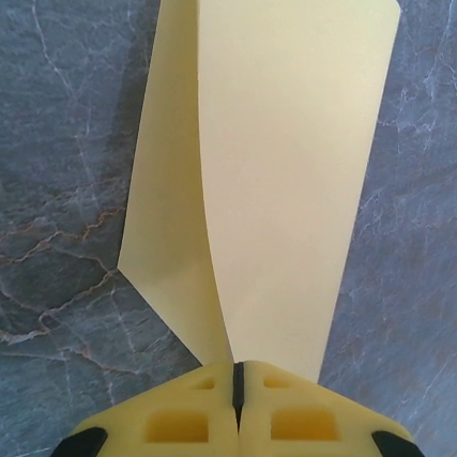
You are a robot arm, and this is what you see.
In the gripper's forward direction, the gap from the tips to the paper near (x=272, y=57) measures 2 in.
